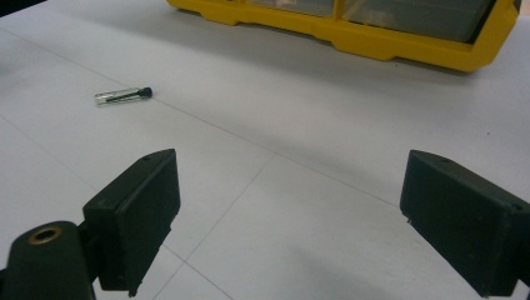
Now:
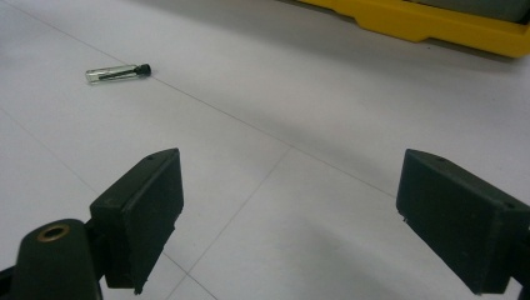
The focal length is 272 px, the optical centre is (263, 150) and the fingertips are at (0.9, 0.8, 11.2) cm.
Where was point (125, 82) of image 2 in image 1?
[129, 103]
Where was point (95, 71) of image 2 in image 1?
[103, 95]
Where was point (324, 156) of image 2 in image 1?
[305, 161]
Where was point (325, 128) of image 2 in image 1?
[306, 137]
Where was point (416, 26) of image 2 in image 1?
[385, 48]
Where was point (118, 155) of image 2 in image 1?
[123, 166]
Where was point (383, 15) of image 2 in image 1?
[355, 39]
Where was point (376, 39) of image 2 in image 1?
[351, 59]
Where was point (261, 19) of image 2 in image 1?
[250, 45]
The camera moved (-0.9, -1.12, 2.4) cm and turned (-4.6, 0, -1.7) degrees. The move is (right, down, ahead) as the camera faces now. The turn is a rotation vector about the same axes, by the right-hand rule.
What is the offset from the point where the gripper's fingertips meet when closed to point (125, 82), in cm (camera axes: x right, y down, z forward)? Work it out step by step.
Match in image 1: (129, 103)
Lens distortion: small
Corrected for the turn = (129, 103) rotated by (4.6, 0, 1.7) degrees = (128, 76)
Shift in y = 76 - 82 = -6 px, too small to triangulate
Depth by eye ≈ 22.7 cm
Right of the camera ≈ -11.7 cm
Down from the camera ≈ -5.8 cm
From the fingertips = (right, down, depth) - fingertips = (-11.7, -5.8, 22.7) - (0.9, 0.8, 11.2) = (-12.6, -6.6, 11.5) cm
If I closed now, would that point be between the fingertips? no
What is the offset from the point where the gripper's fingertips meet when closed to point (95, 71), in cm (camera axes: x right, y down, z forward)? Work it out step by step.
Match in image 1: (103, 95)
Lens distortion: small
Corrected for the turn = (103, 95) rotated by (4.6, 0, 1.7) degrees = (102, 67)
Shift in x = 102 - 95 = 7 px, too small to triangulate
Depth by eye ≈ 22.3 cm
Right of the camera = (x - centre x) × depth / focal length = (95 - 263) × 22.3 / 272 = -13.8 cm
Down from the camera = (y - centre y) × depth / focal length = (71 - 150) × 22.3 / 272 = -6.5 cm
From the fingertips = (right, down, depth) - fingertips = (-13.8, -6.5, 22.3) - (0.9, 0.8, 11.2) = (-14.7, -7.3, 11.1) cm
If I closed now, would that point be between the fingertips? no
